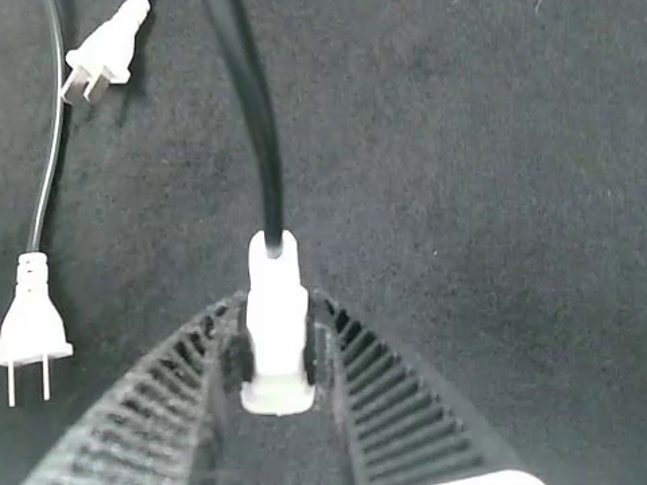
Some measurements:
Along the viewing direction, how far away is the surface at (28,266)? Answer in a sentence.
Judging by eye, the surface at (28,266) is 21.6 centimeters from the camera.
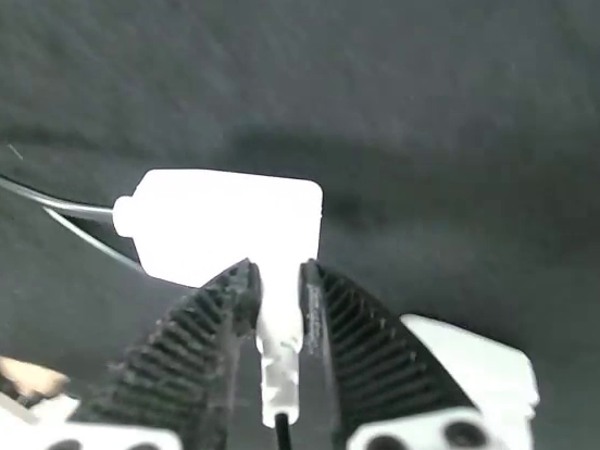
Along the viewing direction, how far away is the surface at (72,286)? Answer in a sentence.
Judging by eye, the surface at (72,286) is 19.7 centimeters from the camera.
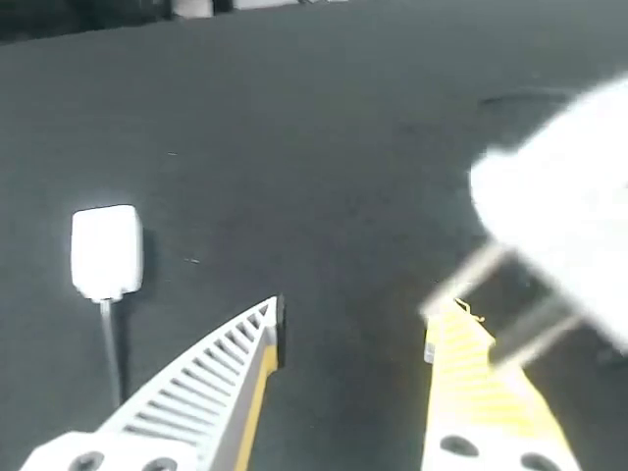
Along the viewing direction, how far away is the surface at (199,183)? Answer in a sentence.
Judging by eye, the surface at (199,183) is 29.5 centimeters from the camera.
